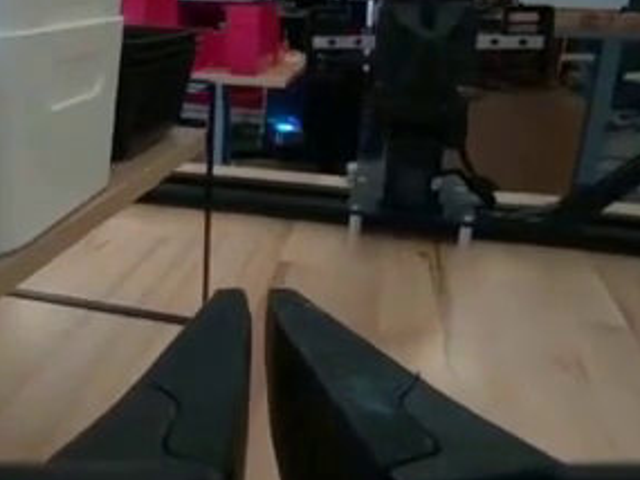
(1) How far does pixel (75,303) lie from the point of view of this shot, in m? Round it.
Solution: That's 0.54 meters.
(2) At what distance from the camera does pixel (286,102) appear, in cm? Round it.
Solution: 341 centimeters from the camera.
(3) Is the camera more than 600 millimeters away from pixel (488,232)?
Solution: yes
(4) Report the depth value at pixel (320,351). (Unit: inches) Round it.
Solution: Looks like 3 inches.
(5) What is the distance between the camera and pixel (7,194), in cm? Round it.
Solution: Close to 25 centimeters.
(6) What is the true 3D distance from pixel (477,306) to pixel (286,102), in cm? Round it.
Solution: I'd say 290 centimeters.
